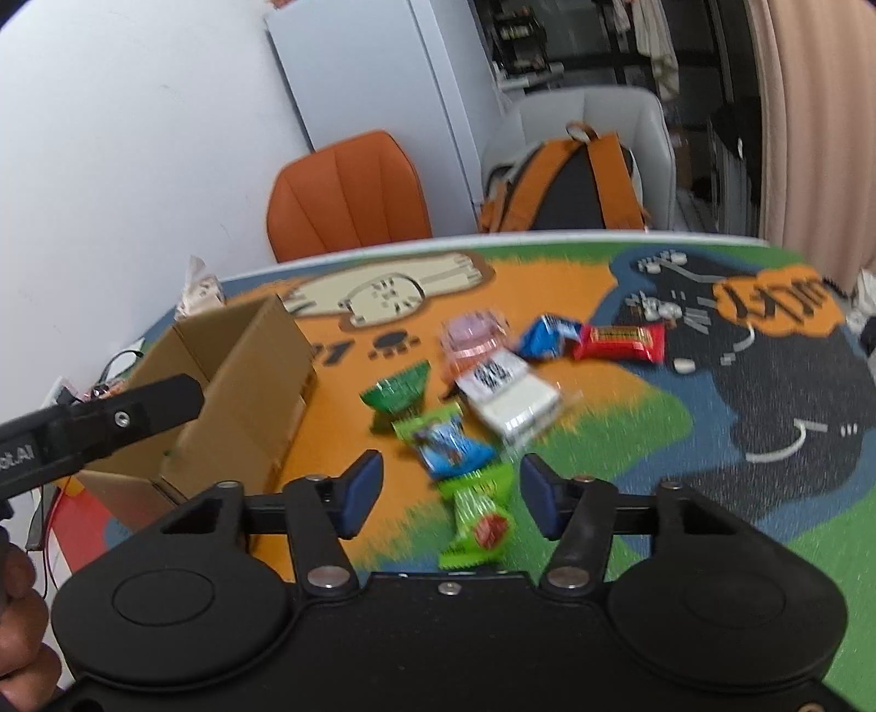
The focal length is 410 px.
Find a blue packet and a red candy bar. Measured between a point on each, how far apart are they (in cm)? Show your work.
Blue packet: at (542, 342), depth ≈ 31.2 cm
Red candy bar: at (600, 342), depth ≈ 30.3 cm
Difference across the image ≈ 4.5 cm
Depth difference = 31.2 - 30.3 = 0.9 cm
Total distance = √(difference across the image² + depth difference²) = √(4.5² + 0.9²) = 4.6 cm
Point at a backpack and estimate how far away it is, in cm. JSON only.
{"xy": [579, 181], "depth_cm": 70.3}
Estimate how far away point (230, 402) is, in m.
0.257
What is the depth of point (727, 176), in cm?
126.3
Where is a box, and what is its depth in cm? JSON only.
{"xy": [247, 354], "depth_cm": 28.5}
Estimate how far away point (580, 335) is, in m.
0.315
